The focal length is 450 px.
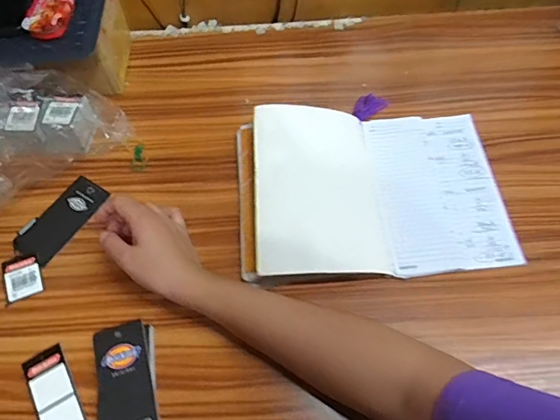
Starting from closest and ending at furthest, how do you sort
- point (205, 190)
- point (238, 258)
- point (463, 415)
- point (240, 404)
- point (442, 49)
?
point (463, 415), point (240, 404), point (238, 258), point (205, 190), point (442, 49)

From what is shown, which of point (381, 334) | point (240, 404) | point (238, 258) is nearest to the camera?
point (381, 334)

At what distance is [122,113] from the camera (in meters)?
0.571

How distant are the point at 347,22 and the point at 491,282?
0.421 meters

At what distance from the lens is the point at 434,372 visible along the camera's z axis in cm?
34.6

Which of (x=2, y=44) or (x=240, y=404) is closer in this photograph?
(x=240, y=404)

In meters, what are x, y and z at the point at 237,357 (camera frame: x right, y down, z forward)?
(-0.041, 0.144, 0.439)

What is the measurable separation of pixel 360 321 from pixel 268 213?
146mm

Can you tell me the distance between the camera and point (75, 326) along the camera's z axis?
1.514 ft

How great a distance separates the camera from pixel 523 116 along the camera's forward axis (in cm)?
56.5

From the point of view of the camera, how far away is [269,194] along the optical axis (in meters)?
0.476

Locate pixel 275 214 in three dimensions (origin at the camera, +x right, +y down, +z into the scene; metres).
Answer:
(-0.005, 0.005, 0.468)

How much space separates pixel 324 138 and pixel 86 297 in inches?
12.30

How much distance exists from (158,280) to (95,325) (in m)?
0.098

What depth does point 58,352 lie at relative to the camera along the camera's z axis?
1.454 feet

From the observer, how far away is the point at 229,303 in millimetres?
412

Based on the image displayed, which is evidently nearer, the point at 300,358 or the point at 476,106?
the point at 300,358

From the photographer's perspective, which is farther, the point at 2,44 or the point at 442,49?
the point at 442,49

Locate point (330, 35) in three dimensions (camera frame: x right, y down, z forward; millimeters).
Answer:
(73, -250, 647)

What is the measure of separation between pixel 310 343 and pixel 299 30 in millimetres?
464

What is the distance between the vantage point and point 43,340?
45.4 centimetres

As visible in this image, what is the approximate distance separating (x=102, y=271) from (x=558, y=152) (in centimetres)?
53.7

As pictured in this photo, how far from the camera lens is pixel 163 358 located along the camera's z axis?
1.448ft
